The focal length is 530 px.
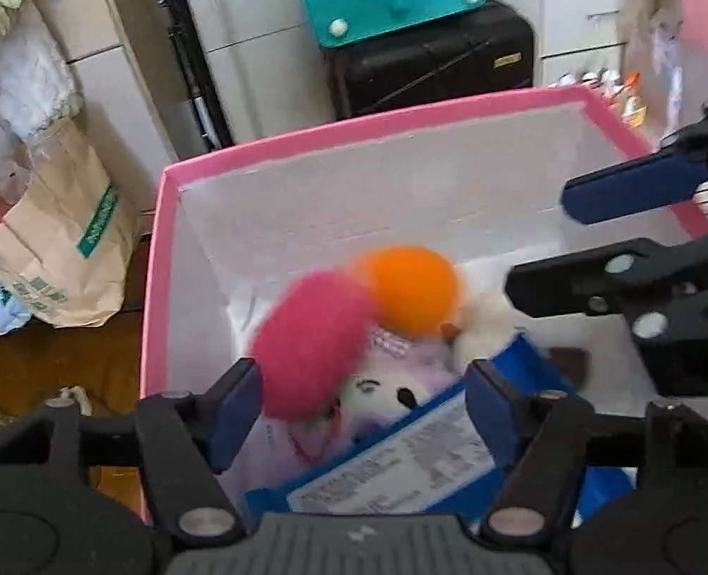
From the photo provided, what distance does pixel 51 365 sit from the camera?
1123 millimetres

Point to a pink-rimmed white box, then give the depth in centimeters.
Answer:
(285, 144), 22.5 centimeters

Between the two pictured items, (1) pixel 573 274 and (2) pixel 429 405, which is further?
(2) pixel 429 405

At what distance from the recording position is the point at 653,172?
0.16 m

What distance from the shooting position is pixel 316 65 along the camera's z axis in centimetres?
96.9

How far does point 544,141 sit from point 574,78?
3.561 feet

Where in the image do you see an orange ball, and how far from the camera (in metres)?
[413, 292], 0.222 metres

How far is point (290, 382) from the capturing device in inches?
7.75

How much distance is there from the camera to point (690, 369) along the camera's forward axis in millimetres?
88

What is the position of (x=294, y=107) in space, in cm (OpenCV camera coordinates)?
(-12.3, -36.7, 103.4)

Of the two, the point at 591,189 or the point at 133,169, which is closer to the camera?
the point at 591,189

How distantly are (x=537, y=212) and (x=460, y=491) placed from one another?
0.17 meters

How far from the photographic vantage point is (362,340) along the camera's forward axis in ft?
0.72

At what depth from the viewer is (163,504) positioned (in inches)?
2.60

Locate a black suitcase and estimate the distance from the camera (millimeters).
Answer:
(434,59), 774 millimeters

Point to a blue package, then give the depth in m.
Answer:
(398, 469), 0.187 m

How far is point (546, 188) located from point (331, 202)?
11.5cm

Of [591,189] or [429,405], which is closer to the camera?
[591,189]

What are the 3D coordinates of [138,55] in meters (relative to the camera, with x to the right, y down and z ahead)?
(-0.465, -0.490, 0.988)

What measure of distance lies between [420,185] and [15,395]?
1.23m

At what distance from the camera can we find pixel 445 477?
18.0cm

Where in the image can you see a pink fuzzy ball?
(310, 338)
